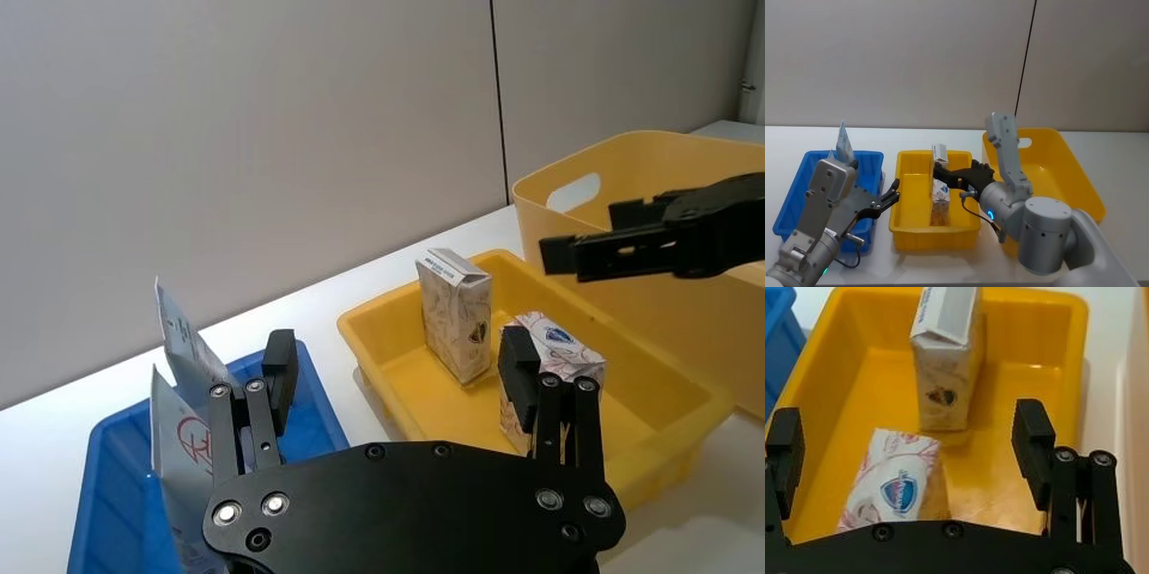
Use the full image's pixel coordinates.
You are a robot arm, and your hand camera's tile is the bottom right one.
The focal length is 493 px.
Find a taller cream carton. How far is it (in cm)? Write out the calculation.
Location: (945, 346)
Opposite edges: (911, 344), (974, 348)
Apparent size = √((974 - 911)² + (348 - 344)²) = 63 px
Physical size ≈ 3.5 cm
Distance from the camera = focal length × physical size / apparent size = 493 × 3.5 / 63 = 27.4 cm
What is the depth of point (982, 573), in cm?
10.8
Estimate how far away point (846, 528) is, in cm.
21.7
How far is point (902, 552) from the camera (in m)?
0.114
